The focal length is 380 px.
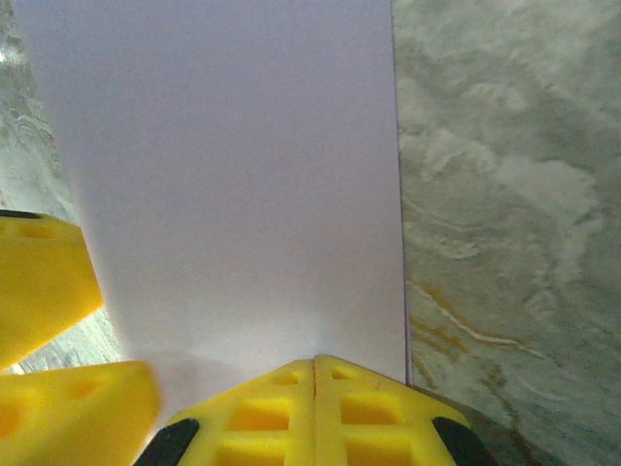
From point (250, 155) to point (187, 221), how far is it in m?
0.04

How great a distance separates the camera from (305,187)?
77mm

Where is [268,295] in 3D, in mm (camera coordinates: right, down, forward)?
(-11, 16, 95)

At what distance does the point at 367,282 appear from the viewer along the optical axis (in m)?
0.07

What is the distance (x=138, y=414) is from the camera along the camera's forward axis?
7.9cm

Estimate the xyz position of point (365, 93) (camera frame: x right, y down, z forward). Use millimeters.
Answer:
(9, -24, 64)

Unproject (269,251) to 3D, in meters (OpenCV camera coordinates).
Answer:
(-0.010, 0.004, 0.090)

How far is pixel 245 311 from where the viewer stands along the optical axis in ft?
0.34

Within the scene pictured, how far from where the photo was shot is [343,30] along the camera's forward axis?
6.3cm

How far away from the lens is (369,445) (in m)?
0.06

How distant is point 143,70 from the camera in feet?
0.33

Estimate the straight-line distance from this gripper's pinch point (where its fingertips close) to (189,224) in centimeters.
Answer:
5.4

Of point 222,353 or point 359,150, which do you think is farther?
point 222,353

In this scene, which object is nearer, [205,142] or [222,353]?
[205,142]

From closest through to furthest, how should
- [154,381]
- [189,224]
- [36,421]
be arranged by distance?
[36,421] < [154,381] < [189,224]

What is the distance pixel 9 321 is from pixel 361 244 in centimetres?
11.9

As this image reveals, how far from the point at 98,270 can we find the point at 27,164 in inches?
5.39

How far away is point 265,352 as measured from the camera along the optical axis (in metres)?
0.10

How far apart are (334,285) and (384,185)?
0.03m

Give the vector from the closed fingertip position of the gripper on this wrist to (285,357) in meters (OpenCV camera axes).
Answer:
(-0.008, -0.003, 0.006)

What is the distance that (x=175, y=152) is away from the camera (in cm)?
10.2

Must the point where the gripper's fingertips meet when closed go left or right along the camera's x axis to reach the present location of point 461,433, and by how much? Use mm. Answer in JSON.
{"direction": "right", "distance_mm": 22}

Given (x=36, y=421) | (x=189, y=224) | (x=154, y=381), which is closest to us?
(x=36, y=421)

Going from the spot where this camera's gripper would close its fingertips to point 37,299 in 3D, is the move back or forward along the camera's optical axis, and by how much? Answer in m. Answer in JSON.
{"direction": "forward", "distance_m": 0.028}
